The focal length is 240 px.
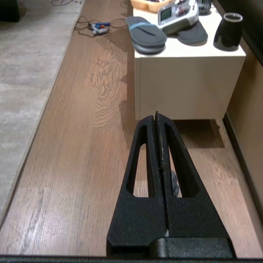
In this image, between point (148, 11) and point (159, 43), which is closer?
point (159, 43)

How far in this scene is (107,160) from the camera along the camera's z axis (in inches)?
39.35

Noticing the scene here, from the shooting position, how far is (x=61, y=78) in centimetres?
140.5

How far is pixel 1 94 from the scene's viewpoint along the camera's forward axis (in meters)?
1.30

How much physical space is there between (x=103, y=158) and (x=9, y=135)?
0.46 meters

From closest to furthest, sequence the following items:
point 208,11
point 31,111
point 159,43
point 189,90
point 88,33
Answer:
point 159,43 < point 189,90 < point 208,11 < point 31,111 < point 88,33

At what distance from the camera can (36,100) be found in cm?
126.2

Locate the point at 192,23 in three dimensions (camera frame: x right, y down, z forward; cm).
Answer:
(22.3, -39.1, 84.5)

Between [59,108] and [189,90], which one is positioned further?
[59,108]

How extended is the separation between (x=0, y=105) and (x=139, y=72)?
32.24 inches

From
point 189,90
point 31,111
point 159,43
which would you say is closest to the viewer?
point 159,43

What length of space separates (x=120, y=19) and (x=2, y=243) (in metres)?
1.80

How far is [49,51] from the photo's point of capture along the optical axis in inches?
63.20

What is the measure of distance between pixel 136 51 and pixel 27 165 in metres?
0.64

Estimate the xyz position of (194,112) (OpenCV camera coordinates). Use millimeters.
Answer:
(262, -82, 981)

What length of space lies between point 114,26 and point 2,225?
160.0cm

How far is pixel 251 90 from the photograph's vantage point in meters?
0.86

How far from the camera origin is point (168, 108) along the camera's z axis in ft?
3.15

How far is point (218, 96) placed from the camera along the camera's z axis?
921 mm

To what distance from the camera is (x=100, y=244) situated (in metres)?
0.78

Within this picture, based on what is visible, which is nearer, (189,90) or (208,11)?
(189,90)

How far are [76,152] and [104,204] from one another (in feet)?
0.94

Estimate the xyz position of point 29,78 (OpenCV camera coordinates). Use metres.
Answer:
(-0.602, -0.318, 1.405)
